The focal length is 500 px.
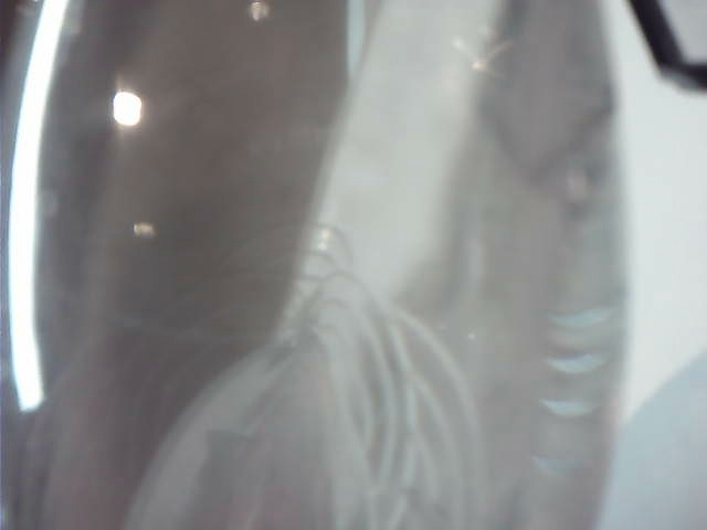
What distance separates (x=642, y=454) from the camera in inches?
6.34

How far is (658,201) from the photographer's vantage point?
16.2cm

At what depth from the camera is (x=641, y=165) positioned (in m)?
0.171

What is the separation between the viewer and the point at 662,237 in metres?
0.160

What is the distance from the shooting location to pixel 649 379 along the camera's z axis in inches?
6.33

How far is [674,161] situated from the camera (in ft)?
0.518

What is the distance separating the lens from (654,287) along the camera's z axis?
0.531 ft

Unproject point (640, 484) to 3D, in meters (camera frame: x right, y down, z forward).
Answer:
(0.088, 0.070, 0.161)

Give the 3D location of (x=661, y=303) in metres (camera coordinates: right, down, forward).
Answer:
(0.094, 0.012, 0.159)

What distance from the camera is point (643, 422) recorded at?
161 millimetres

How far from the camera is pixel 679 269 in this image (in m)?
0.153
